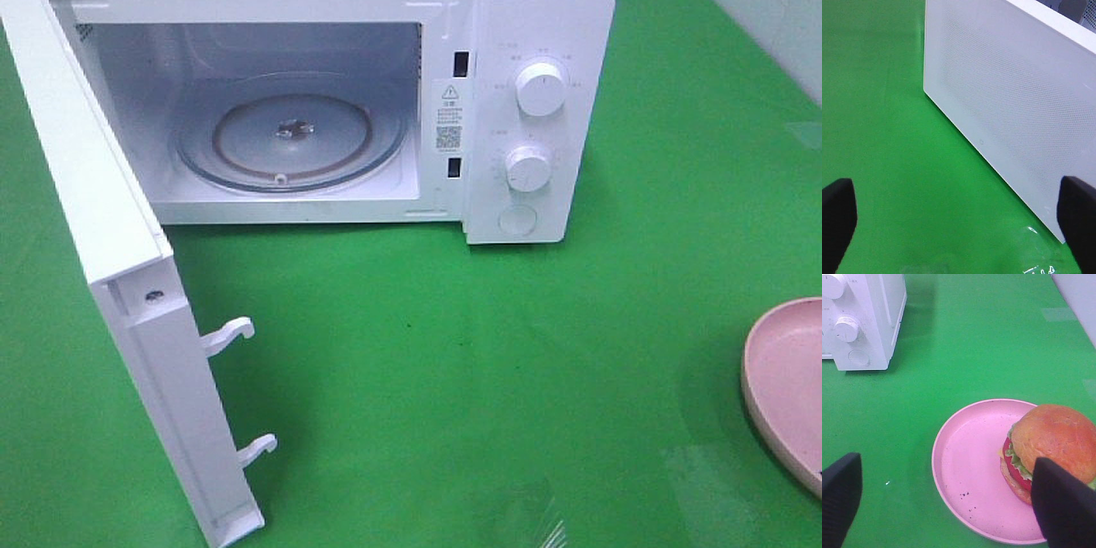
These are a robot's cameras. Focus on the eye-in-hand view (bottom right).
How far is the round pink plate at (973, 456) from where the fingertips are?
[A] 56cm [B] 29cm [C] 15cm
B
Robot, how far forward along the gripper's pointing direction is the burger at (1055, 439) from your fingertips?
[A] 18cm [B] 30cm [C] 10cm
A
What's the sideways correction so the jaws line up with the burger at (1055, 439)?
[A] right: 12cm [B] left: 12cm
A
